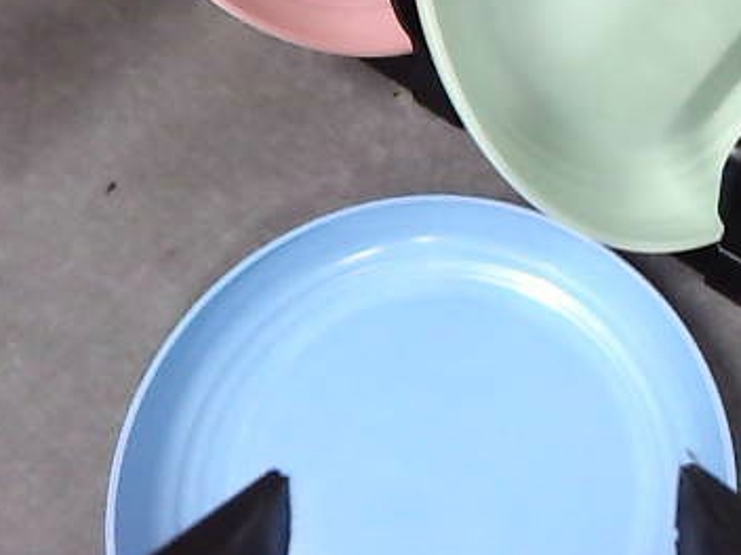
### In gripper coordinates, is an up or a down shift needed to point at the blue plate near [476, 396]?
down

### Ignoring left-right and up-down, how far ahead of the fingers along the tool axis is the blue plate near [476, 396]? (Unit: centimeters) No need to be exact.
roughly 19 centimeters

